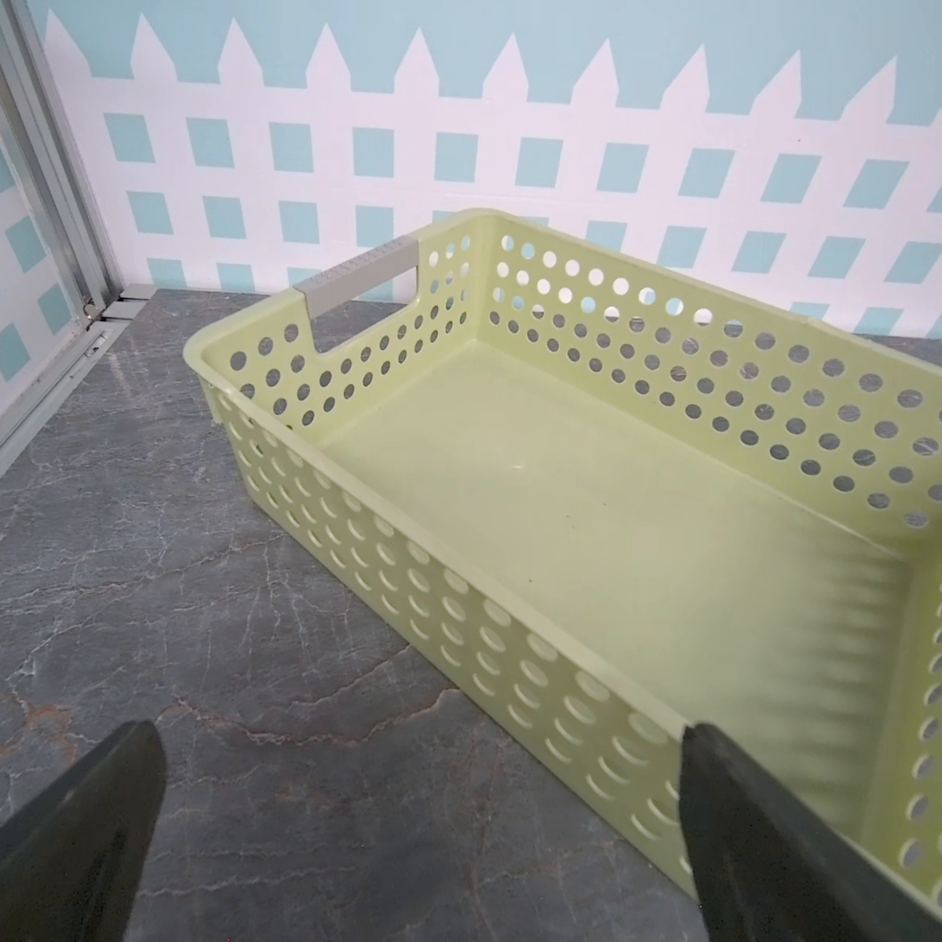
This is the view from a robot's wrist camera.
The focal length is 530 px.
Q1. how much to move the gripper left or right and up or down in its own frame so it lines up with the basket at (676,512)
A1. right by 13.4 cm, then down by 5.5 cm

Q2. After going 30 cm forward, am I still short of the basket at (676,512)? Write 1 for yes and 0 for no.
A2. 0

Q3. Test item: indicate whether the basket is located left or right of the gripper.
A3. right

